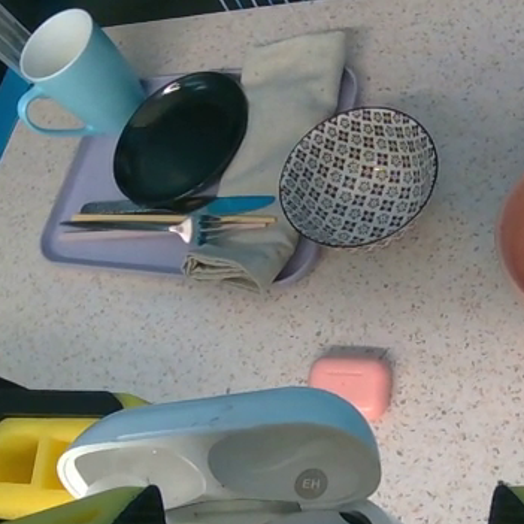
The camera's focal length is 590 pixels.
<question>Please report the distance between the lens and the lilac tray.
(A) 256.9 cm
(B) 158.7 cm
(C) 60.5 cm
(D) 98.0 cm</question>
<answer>C</answer>
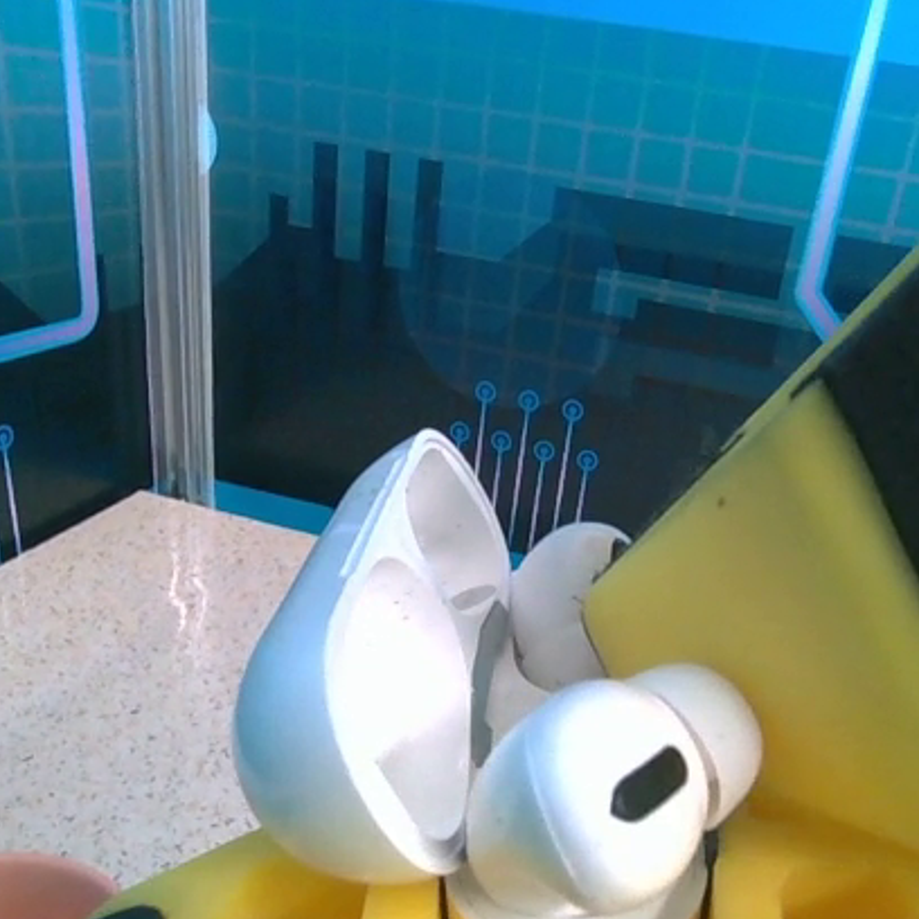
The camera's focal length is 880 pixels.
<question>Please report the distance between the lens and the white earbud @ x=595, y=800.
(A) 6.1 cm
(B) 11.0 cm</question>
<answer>A</answer>
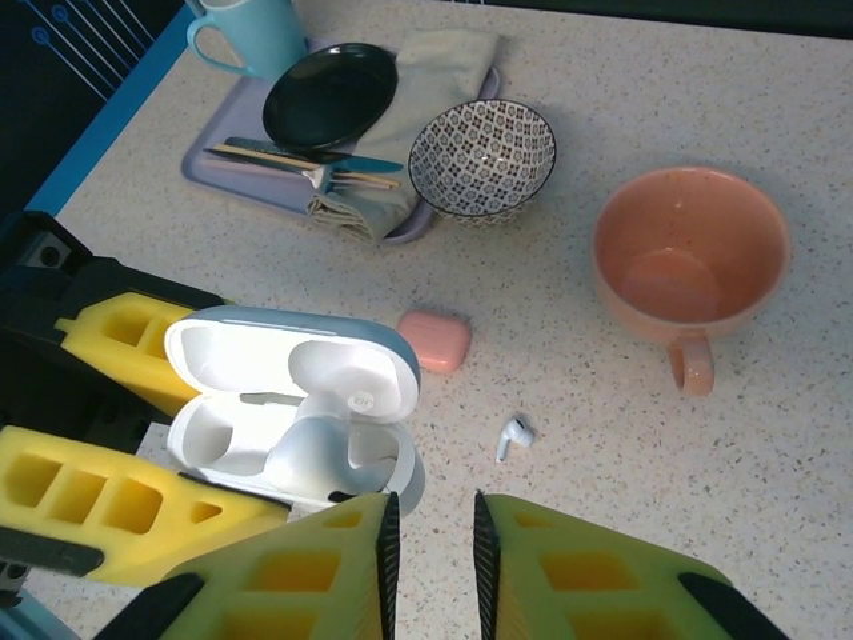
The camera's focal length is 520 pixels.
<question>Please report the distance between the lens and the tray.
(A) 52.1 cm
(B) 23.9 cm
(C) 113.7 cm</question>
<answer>A</answer>
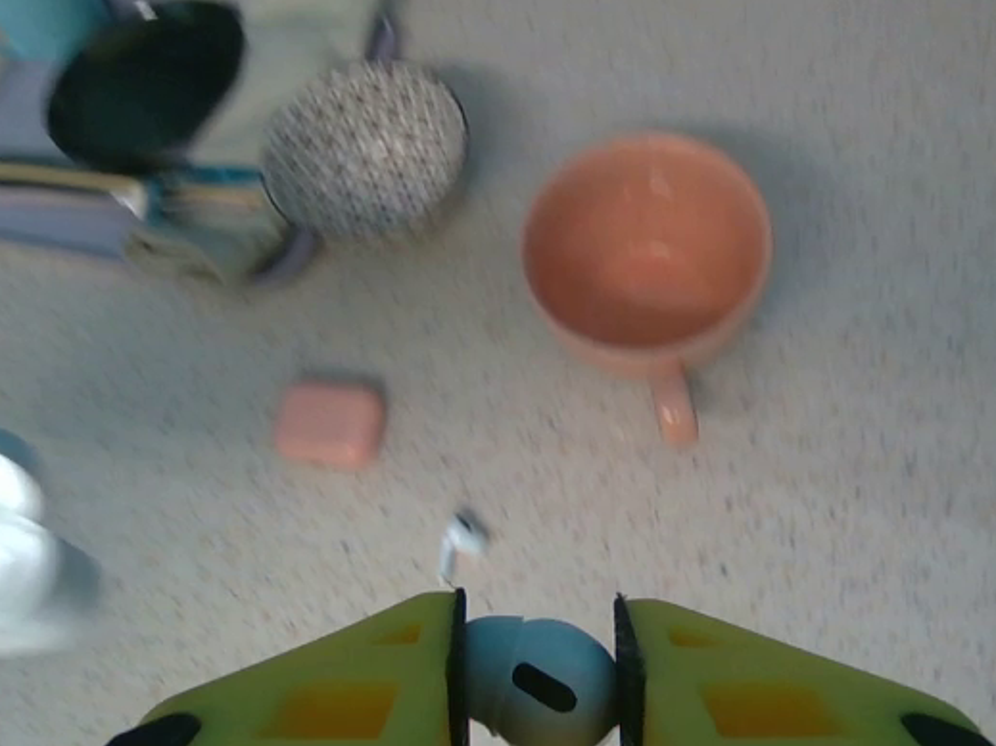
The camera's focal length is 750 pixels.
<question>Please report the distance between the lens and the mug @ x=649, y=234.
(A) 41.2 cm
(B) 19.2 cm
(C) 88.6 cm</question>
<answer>A</answer>
